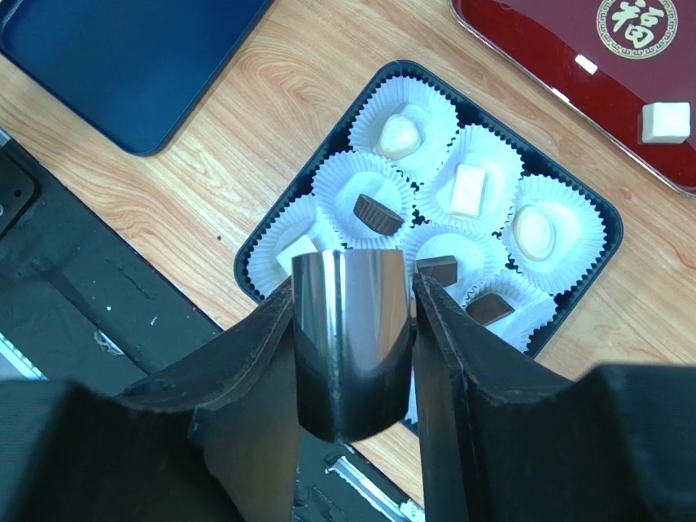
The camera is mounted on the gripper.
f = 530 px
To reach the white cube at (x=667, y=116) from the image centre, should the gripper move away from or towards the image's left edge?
away from
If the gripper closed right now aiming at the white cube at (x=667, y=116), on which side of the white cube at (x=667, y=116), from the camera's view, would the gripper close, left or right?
left
